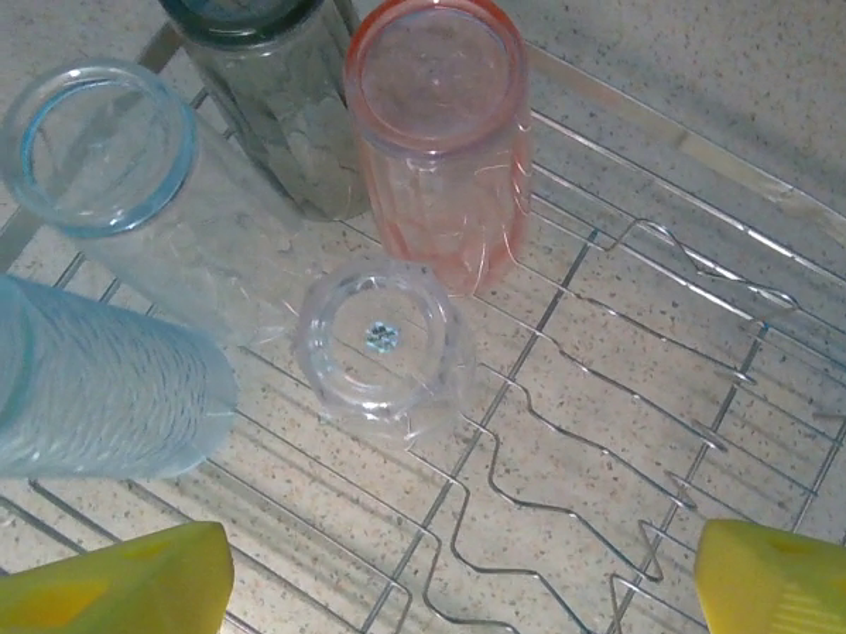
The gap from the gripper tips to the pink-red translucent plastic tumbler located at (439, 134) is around 129 millimeters.
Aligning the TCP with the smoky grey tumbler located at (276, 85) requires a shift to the left.
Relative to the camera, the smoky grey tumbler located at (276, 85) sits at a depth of 200 millimeters.
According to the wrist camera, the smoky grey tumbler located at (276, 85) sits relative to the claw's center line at 68 millimeters up.
